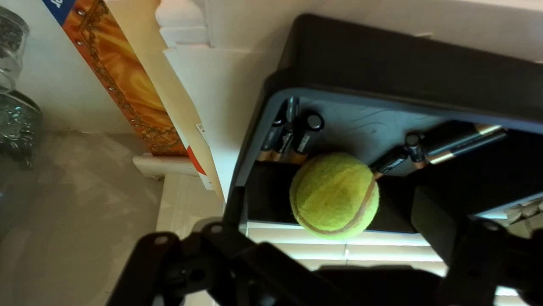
What's the range from the camera to the black tray located at x=394, y=72?
About 0.114 m.
Work out how far the green ball located at x=334, y=195 is from the camera's viewpoint.
About 0.204 m.
I'm trying to tell which is farther from the camera, the surface at x=348, y=228 or the surface at x=130, y=144.
The surface at x=130, y=144.
From the camera, how far is the surface at x=74, y=106?
About 0.393 m.
What depth does the camera see the surface at x=3, y=290 at?
About 0.358 m.
How far away does the surface at x=187, y=162 sit from the point where this was shot?
About 0.389 m.
